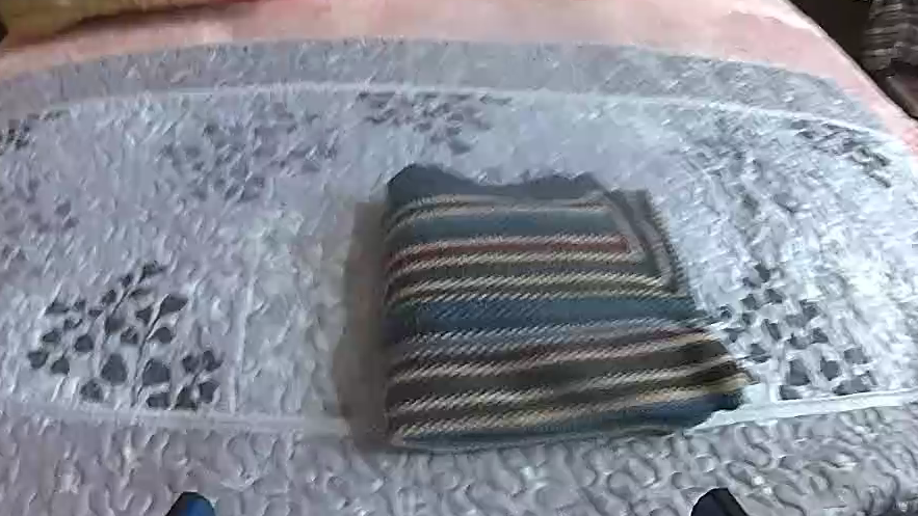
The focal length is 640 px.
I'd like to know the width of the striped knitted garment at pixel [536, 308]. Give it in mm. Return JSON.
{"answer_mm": 247}

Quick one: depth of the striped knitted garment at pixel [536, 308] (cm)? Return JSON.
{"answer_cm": 46.8}

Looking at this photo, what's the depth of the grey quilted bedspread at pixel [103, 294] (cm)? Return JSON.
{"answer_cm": 51.7}

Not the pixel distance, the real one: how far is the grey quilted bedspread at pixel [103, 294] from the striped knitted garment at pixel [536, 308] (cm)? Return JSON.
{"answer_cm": 38.2}

